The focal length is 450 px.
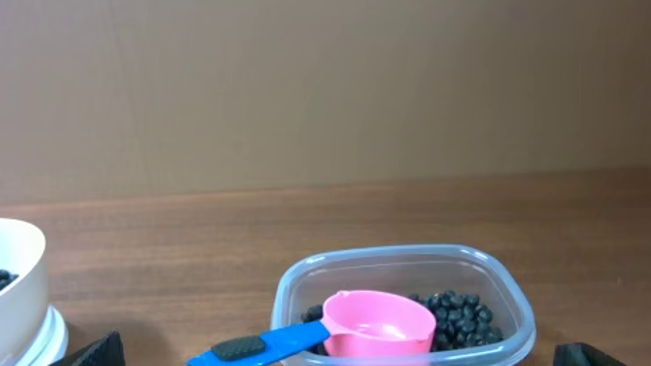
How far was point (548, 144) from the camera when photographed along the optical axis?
2.035ft

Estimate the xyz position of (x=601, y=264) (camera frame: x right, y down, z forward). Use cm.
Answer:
(26.9, 7.9, 42.5)

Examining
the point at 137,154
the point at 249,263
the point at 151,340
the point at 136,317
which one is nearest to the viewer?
the point at 151,340

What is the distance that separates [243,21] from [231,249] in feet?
0.890

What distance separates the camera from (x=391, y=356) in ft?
0.787

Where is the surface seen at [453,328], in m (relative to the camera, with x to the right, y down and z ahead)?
(0.090, 0.102, 0.311)

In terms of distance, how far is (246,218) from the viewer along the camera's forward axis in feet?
1.841

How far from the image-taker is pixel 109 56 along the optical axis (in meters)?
0.567

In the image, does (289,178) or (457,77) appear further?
(289,178)

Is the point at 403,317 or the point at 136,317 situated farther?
the point at 136,317

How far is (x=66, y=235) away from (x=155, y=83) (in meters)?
0.214

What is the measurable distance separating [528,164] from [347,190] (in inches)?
10.33

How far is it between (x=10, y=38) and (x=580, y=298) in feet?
2.233

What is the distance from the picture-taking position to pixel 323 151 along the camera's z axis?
2.037ft

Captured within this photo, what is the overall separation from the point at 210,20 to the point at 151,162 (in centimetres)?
20.7

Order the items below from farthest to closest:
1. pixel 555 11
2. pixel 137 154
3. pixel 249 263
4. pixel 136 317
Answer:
pixel 137 154
pixel 555 11
pixel 249 263
pixel 136 317

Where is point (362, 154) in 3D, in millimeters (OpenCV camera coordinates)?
(52, -39, 624)

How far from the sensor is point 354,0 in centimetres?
54.3

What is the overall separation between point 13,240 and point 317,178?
0.366 meters

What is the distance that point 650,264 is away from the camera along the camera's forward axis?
41.9cm

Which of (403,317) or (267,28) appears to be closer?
(403,317)

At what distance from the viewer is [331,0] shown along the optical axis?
1.782 feet

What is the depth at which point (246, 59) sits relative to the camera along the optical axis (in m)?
0.570
